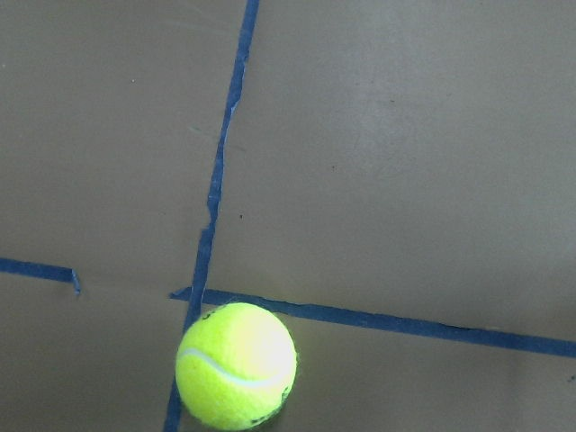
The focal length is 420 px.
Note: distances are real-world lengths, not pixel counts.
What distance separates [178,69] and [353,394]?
26.8cm

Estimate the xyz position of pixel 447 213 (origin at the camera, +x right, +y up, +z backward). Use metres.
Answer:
(0.109, 0.001, -0.287)

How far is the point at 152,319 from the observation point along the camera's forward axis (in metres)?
0.29

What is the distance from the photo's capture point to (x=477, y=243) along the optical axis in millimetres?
282

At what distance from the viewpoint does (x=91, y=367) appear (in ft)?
0.93

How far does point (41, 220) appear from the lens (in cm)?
30.7

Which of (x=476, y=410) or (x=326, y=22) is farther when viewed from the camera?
(x=326, y=22)

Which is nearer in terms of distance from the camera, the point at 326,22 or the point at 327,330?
the point at 327,330

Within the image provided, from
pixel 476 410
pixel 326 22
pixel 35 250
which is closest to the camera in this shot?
pixel 476 410

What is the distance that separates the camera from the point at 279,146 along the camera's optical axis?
30.5cm

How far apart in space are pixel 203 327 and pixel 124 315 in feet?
0.29

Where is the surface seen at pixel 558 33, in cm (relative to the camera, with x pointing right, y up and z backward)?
(20.0, 13.5, -30.7)

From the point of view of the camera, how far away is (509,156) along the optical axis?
292 millimetres

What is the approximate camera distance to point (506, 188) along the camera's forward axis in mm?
288

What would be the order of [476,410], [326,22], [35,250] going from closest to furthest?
1. [476,410]
2. [35,250]
3. [326,22]

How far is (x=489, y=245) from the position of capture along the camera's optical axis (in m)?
0.28

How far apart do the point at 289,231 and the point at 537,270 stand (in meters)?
0.17

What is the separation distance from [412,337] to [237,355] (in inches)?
4.80

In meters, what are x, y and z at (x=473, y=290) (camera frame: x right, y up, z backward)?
(0.122, -0.050, -0.276)

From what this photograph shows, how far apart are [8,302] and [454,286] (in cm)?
31.1

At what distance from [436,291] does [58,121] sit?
30.7cm

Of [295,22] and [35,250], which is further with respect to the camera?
[295,22]

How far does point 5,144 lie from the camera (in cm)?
32.2
